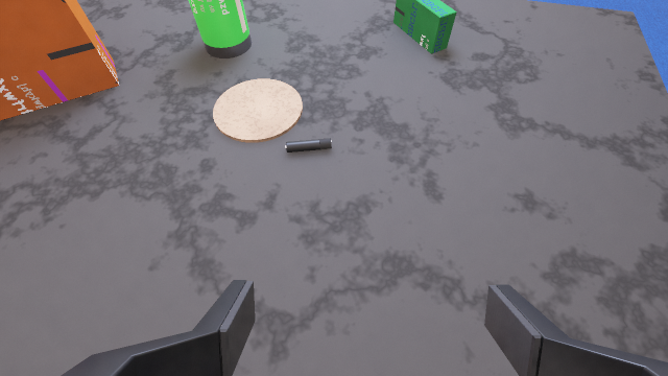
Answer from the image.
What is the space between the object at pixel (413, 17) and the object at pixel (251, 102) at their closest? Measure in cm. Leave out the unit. 17.6
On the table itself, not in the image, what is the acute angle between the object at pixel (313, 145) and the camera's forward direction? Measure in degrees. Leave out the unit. 85
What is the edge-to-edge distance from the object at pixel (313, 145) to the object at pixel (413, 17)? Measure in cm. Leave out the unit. 19.2
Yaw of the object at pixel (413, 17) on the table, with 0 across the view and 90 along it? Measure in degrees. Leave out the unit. 61
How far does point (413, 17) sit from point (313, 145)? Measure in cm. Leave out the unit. 22.9
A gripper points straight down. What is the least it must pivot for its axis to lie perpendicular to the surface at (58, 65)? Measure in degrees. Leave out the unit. 90
